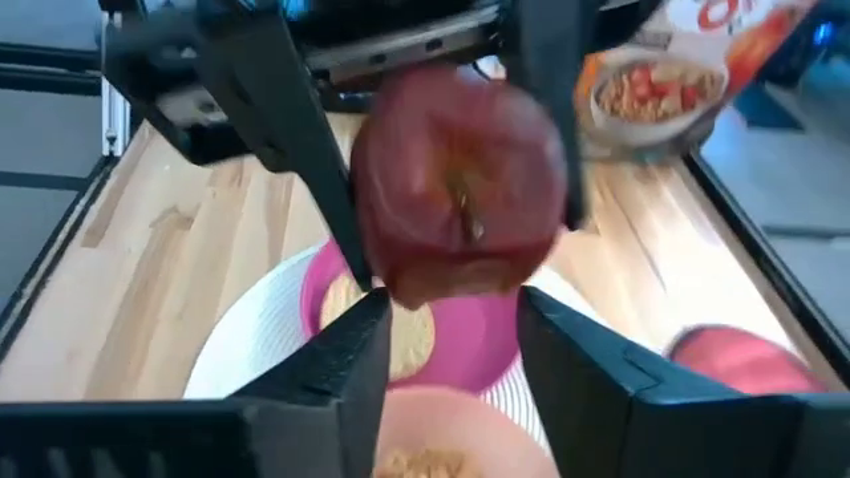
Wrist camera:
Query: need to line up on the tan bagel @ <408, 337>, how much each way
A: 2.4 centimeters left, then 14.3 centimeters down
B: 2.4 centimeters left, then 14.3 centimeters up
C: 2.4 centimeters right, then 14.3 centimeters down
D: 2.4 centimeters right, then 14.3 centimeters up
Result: A: 2.4 centimeters left, then 14.3 centimeters down
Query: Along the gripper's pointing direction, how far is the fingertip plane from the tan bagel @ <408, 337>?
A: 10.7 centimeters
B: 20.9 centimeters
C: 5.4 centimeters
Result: B: 20.9 centimeters
